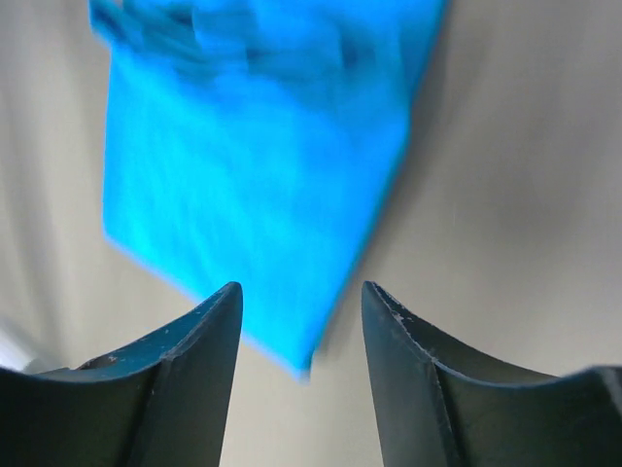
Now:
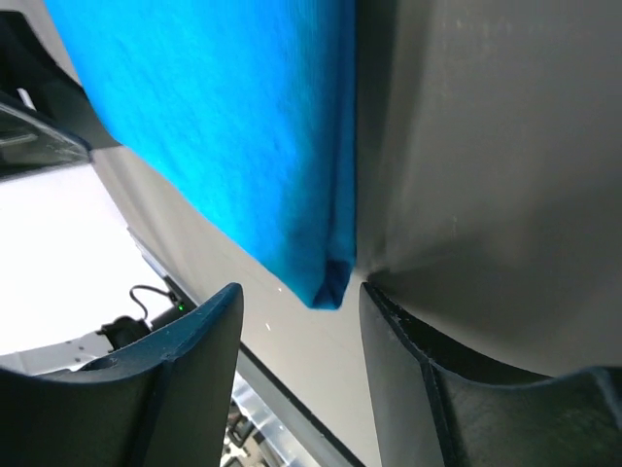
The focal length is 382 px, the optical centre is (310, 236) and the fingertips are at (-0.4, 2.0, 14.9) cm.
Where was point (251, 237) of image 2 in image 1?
[259, 322]
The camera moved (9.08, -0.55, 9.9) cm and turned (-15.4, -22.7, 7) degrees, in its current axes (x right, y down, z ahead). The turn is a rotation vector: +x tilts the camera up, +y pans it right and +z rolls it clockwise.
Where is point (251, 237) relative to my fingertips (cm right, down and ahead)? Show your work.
Match in image 1: (259, 322)
Lens distortion: small
Without the rotation = (259, 322) rotated by (15.4, 22.7, -7) degrees = (418, 214)
Disparity in x = 418 - 251 = 167 px
Pixels from centre = 418 - 310 = 108 px
Depth = (focal length * move right - pixels from centre * move ahead) / disparity = (382 * 9.08 - 108 * 9.9) / 167 = (3468.56 - 1069.2) / 167 = 2399.36 / 167 = 14.4 cm
Right of the camera = (x - centre x) * depth / focal length = (251 - 310) * 14.4 / 382 = -2.2 cm
Down from the camera = (y - centre y) * depth / focal length = (237 - 236) * 14.4 / 382 = 0.0 cm
From the fingertips = (right, down, depth) - fingertips = (-2.2, 0.0, 14.4) - (-0.4, 2.0, 14.9) = (-1.8, -2.0, -0.5) cm
If I closed now, would that point be between the fingertips? maybe
